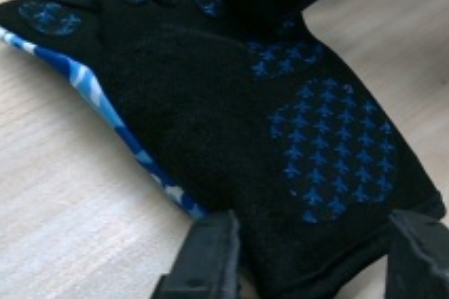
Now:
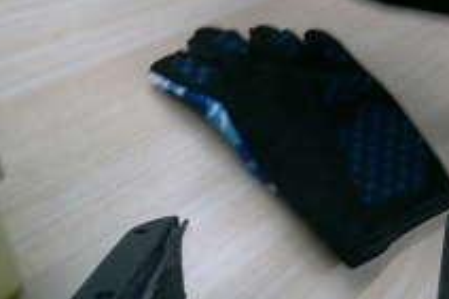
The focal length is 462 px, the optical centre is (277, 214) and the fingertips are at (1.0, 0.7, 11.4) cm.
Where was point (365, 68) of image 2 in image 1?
[314, 30]
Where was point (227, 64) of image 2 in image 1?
[109, 14]
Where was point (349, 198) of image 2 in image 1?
[282, 215]
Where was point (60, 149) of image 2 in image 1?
out of view
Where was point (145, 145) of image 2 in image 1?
out of view
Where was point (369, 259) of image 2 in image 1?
out of view
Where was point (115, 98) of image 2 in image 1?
out of view
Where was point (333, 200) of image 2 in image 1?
[259, 217]
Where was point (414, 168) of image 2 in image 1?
[377, 169]
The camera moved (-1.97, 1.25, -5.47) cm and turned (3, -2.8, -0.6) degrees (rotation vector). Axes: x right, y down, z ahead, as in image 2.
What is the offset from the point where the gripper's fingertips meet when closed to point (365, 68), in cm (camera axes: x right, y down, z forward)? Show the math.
Match in image 1: (314, 30)
Lens distortion: small
With the camera's turn undone = (314, 30) rotated by (-3, 2.8, 0.6) degrees = (338, 57)
Disparity in x = 338 − 365 = -27 px
Pixels from centre = 338 − 277 = 61 px
Depth = (focal length × move right − pixels from centre × move ahead) / disparity = (462 × (-1.97) − 61 × (-5.47)) / (-27) = (-910.14 − (-333.67)) / (-27) = -576.47 / (-27) = 21.4 cm
Right of the camera = (x − centre x) × depth / focal length = (365 − 277) × 21.4 / 462 = 4.1 cm
Down from the camera = (y − centre y) × depth / focal length = (68 − 214) × 21.4 / 462 = -6.8 cm
From the fingertips = (right, down, depth) − fingertips = (4.1, -6.8, 21.4) − (1.0, 0.7, 11.4) = (3.1, -7.5, 10.0) cm
Would the fingertips close on that exact spot? no
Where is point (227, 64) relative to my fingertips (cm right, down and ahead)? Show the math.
Match in image 1: (109, 14)
Lens distortion: small
With the camera's turn undone = (109, 14) rotated by (-3, 2.8, 0.6) degrees = (139, 43)
Disparity in x = 139 − 227 = -88 px
Pixels from centre = 139 − 277 = -138 px
Depth = (focal length × move right − pixels from centre × move ahead) / disparity = (462 × (-1.97) − (-138) × (-5.47)) / (-88) = (-910.14 − 754.86) / (-88) = -1665 / (-88) = 18.9 cm
Right of the camera = (x − centre x) × depth / focal length = (227 − 277) × 18.9 / 462 = -2.0 cm
Down from the camera = (y − centre y) × depth / focal length = (64 − 214) × 18.9 / 462 = -6.1 cm
From the fingertips = (right, down, depth) − fingertips = (-2.0, -6.1, 18.9) − (1.0, 0.7, 11.4) = (-3.0, -6.8, 7.5) cm
Would the fingertips close on that exact spot? no
